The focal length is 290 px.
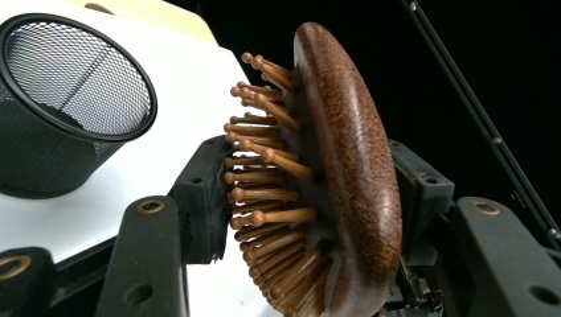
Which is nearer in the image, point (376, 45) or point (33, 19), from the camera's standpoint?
point (33, 19)

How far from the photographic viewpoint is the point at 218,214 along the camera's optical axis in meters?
0.089

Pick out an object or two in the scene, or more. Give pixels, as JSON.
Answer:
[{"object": "black mesh pen cup", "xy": [62, 106]}]

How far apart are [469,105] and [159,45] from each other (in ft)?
3.194

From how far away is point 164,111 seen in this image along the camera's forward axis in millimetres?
355

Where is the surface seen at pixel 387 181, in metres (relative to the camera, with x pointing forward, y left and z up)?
(0.063, -0.023, -0.005)

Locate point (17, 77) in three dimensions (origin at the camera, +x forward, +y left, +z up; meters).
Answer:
(0.192, 0.177, 0.055)

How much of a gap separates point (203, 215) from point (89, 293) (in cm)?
3.0

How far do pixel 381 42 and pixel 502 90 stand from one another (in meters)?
0.428

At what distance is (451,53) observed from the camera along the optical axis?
96.3 cm

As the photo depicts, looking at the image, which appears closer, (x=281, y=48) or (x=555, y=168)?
(x=555, y=168)

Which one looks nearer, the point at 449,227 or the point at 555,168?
the point at 449,227

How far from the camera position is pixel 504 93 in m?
0.897

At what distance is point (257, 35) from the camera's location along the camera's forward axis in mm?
1353

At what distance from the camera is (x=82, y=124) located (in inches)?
9.84

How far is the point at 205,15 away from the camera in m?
1.491

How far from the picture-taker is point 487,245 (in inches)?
2.38
